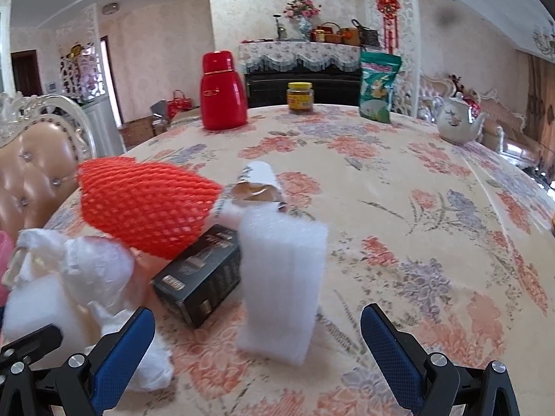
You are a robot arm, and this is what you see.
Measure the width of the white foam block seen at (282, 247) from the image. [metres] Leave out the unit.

0.049

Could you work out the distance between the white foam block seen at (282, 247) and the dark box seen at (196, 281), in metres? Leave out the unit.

0.074

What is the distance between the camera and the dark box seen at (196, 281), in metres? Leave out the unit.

0.173

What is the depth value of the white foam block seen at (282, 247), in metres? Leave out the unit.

0.136

